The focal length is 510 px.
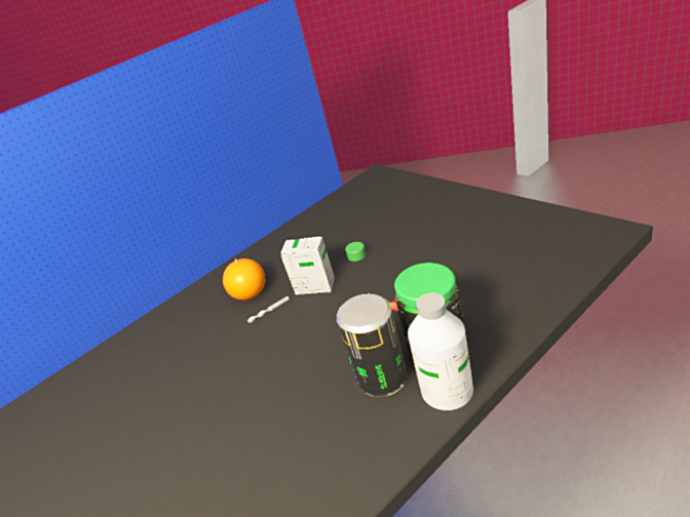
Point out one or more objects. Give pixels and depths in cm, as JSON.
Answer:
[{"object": "can", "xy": [373, 345], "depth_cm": 59.4}, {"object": "box", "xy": [308, 266], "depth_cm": 82.4}, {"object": "cylinder", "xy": [355, 251], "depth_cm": 89.3}, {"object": "bottle", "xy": [441, 354], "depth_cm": 56.1}]

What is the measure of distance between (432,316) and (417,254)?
33.6 cm

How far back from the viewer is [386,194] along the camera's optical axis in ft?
3.530

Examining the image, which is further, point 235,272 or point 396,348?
point 235,272

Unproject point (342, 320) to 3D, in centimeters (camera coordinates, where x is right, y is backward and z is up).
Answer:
(-0.3, -59.9, -7.3)

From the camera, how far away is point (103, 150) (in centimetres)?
94.3

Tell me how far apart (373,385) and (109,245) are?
2.169 feet

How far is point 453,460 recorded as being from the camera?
1.550m

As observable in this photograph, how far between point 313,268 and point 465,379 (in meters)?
0.321

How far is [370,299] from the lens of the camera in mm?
620

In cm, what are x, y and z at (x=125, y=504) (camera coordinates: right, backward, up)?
(-26.8, -60.2, -30.1)

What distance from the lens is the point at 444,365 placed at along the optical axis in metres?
0.571

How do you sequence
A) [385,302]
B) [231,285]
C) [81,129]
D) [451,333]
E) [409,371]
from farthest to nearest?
[81,129] → [231,285] → [409,371] → [385,302] → [451,333]

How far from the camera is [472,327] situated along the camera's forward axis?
0.713 meters

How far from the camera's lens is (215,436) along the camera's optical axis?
0.656m

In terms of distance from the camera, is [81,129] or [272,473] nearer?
[272,473]

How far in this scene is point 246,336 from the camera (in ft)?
2.641

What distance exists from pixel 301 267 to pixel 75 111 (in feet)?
1.677
